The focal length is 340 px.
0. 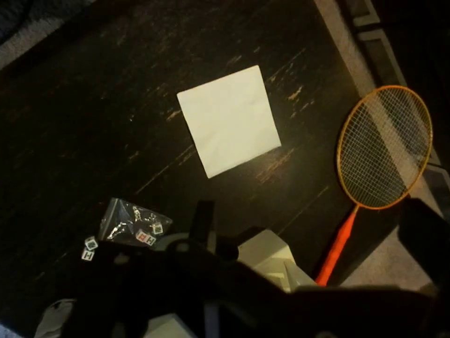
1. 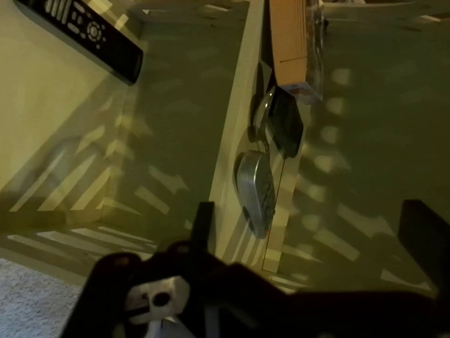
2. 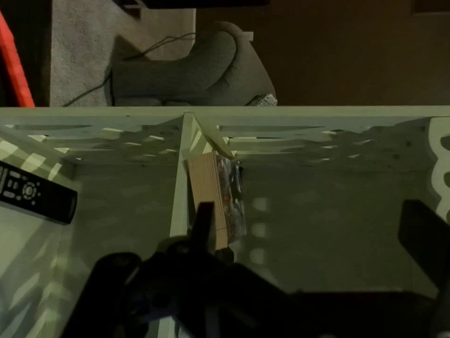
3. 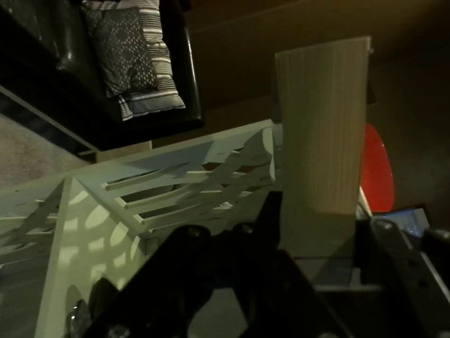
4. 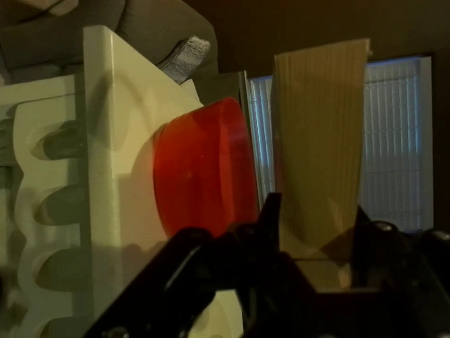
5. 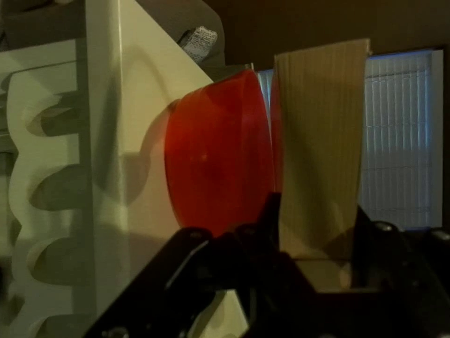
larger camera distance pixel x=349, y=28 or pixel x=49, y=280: pixel x=349, y=28
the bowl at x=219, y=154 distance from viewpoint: 18.0 cm
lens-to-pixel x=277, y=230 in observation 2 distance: 56.8 cm
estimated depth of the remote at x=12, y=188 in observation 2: 51.2 cm
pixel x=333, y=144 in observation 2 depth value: 44.1 cm
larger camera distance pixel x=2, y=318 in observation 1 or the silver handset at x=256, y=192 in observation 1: pixel x=2, y=318 in observation 1
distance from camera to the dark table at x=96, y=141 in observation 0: 59.4 cm
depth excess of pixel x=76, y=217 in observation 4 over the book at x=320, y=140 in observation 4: 8.1 cm
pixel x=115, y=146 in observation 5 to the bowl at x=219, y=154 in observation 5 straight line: 5.1 cm
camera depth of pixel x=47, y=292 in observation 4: 21.2 cm
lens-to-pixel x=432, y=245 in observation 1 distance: 12.8 cm
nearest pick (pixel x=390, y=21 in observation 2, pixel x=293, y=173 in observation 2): pixel x=293, y=173 in observation 2
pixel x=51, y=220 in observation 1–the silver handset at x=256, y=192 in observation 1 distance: 36.5 cm
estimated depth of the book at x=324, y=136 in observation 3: 13.5 cm
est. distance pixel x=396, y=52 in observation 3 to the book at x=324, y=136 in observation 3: 296.1 cm
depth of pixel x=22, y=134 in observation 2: 49.9 cm
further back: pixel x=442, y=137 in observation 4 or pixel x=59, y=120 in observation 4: pixel x=442, y=137 in observation 4
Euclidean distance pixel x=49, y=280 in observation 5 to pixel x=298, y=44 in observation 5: 215.7 cm
